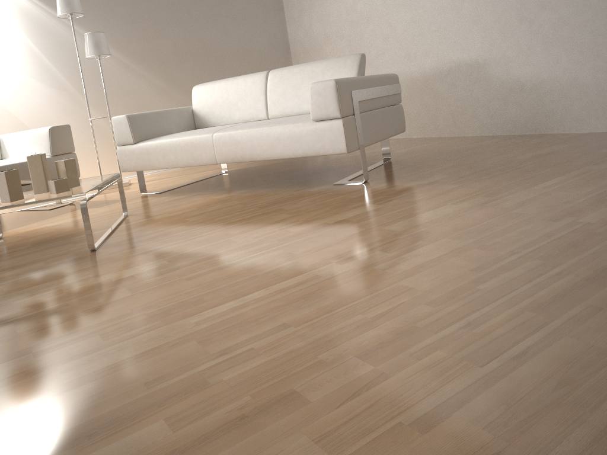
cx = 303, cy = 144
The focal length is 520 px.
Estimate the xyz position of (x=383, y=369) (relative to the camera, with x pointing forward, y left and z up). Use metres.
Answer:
(0.93, -0.14, -0.40)

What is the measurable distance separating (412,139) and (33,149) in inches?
119

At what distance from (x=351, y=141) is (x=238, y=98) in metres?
1.31

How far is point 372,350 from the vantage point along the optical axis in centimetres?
101

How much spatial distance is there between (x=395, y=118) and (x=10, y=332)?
2412mm

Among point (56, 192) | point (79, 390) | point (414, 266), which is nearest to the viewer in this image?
point (79, 390)

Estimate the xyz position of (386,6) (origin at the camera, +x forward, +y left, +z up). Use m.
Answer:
(4.71, -0.75, 1.25)

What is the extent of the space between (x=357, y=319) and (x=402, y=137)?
149 inches

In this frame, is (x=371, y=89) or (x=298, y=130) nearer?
(x=298, y=130)

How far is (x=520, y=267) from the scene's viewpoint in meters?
1.31

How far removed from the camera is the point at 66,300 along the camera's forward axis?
160cm

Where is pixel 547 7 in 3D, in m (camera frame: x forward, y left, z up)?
(3.48, -1.64, 0.92)

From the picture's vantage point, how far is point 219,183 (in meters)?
3.66

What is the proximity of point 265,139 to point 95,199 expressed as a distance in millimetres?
1677

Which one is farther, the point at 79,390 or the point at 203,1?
the point at 203,1

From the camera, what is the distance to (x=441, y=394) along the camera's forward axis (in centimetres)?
83

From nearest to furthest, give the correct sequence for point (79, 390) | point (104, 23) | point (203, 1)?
1. point (79, 390)
2. point (104, 23)
3. point (203, 1)

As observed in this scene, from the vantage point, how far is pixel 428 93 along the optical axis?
4.48m

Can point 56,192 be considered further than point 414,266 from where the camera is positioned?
Yes

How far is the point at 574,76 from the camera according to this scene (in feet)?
11.2

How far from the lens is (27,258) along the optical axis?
226 centimetres

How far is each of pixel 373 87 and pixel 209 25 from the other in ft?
9.97

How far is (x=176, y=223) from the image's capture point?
8.28 feet
